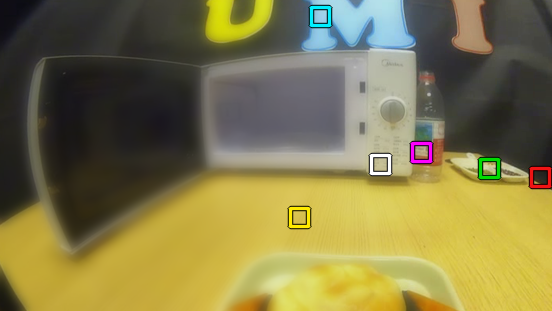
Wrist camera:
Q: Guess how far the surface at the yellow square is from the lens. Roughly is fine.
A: Close to 12 inches.
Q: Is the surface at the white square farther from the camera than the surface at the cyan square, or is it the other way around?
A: Probably the surface at the cyan square.
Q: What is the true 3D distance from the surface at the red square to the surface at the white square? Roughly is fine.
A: The distance is about 25 inches.
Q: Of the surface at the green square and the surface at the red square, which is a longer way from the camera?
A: That would be the surface at the red square.
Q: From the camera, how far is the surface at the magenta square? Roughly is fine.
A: Its depth is about 15 inches.
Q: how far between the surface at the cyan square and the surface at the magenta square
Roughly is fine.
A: I get 24 inches.
